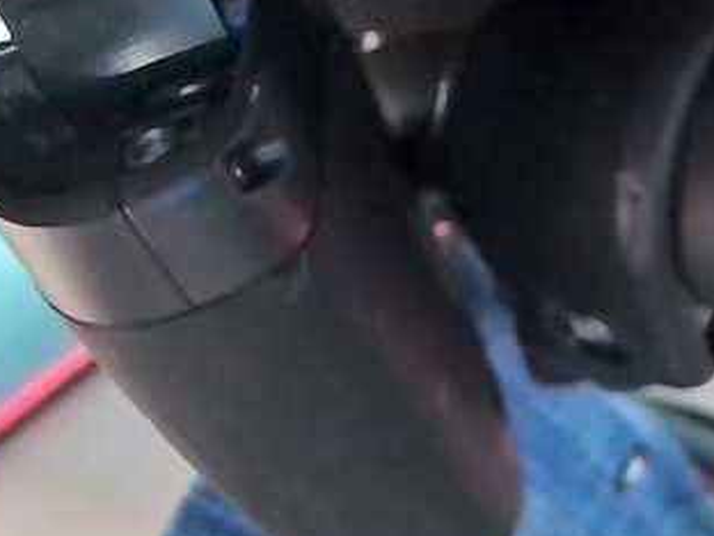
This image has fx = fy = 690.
From the lens, the spot at pixel column 598, row 211 is about 6.8 centimeters away.
The spot at pixel column 506, row 134 has a depth from the camera of 7.6 centimeters.
The camera sees the spot at pixel column 600, row 85 at a depth of 6.9 centimeters.
The estimated distance from the spot at pixel column 88, row 319 to the spot at pixel column 323, row 97 is 3.0 centimeters.
